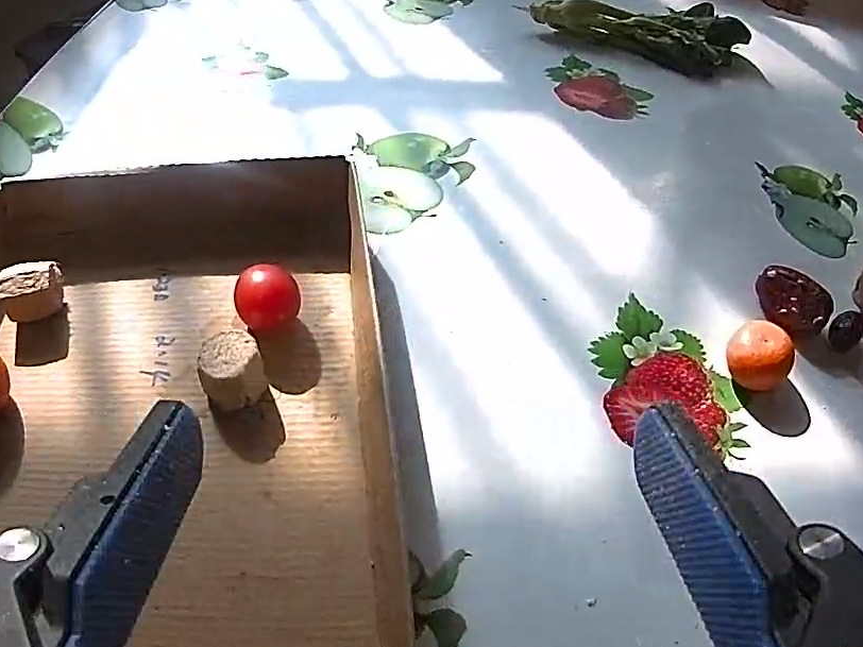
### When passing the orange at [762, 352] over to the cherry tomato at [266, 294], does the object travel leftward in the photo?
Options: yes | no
yes

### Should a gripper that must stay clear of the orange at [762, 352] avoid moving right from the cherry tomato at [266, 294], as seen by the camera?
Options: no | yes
yes

